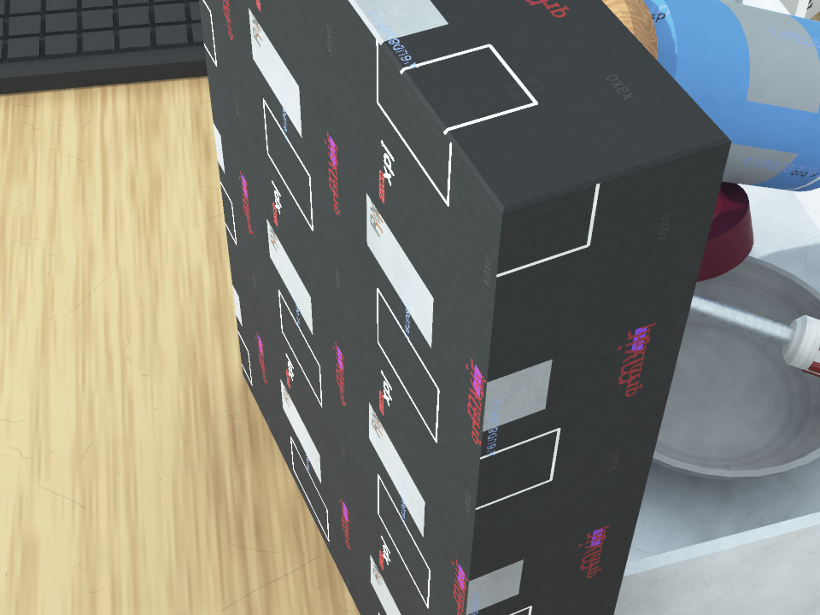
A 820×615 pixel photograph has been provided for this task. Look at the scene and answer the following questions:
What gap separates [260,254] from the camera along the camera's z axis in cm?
48.3

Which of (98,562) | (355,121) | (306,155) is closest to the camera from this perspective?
(355,121)

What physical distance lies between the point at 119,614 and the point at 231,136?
18.6 centimetres

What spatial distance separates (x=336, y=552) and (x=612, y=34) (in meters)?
0.276

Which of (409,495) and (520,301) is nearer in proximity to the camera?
(520,301)

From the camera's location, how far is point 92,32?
2.378ft

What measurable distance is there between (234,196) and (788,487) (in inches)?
9.85

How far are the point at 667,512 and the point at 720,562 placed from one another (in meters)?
0.089

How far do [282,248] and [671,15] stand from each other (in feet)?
0.586

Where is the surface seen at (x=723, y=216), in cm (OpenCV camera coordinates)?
(13.0, -3.8, 57.4)

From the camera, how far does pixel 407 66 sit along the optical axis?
294mm

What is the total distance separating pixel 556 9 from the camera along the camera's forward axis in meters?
0.308

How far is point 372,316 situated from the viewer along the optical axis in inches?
14.68

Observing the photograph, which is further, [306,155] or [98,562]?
[98,562]

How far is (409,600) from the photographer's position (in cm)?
43.6

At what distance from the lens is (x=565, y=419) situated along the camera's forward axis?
0.329m

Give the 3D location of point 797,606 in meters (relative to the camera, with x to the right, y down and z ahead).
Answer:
(0.141, 0.109, 0.503)

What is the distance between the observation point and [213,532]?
0.541 metres

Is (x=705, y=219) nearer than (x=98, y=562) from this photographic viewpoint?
Yes

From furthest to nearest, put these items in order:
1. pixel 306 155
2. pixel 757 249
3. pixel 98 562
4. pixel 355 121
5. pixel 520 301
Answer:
pixel 757 249, pixel 98 562, pixel 306 155, pixel 355 121, pixel 520 301

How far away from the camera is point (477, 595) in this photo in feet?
1.227

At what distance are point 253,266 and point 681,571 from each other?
184 mm

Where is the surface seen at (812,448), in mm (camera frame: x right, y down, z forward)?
(158, 55, 543)
